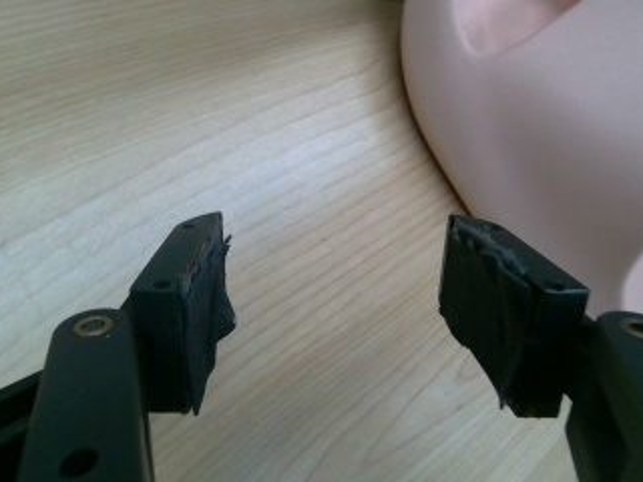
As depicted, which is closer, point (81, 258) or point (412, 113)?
point (81, 258)

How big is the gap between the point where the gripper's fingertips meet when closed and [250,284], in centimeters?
4.5

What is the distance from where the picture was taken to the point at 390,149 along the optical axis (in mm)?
186

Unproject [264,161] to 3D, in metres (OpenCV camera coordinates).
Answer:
(-0.021, -0.029, 0.160)

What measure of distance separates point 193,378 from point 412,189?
5.25 inches

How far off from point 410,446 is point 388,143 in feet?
0.39

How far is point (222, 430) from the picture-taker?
0.13 m

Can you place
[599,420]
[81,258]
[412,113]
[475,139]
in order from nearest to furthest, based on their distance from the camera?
[599,420] < [81,258] < [475,139] < [412,113]

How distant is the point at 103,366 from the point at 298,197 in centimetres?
11.1

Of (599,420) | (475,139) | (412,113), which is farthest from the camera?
(412,113)

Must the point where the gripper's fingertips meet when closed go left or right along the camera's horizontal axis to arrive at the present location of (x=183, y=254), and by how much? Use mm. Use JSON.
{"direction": "left", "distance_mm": 28}

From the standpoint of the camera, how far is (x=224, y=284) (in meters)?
0.10

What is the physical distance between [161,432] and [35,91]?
11.4cm

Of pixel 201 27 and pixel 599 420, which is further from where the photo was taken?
pixel 201 27

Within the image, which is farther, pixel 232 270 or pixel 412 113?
pixel 412 113

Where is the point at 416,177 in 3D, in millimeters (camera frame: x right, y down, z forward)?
(40, -27, 188)

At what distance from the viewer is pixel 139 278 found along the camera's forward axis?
0.241 ft

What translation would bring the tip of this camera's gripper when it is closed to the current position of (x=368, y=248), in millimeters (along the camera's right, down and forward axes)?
(16, 1, 57)

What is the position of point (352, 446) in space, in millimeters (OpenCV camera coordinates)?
(10, 69, 147)

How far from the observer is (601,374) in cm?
6.8

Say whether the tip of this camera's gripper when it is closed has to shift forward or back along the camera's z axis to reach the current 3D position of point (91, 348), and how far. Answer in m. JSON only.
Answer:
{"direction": "back", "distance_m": 0.050}

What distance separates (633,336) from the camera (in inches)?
2.74

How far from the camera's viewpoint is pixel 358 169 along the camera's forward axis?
17.6 cm

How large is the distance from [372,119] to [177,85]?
0.08 m

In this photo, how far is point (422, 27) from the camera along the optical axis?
0.575 ft

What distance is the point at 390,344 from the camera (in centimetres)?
16.3

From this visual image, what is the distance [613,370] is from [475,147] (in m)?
0.12
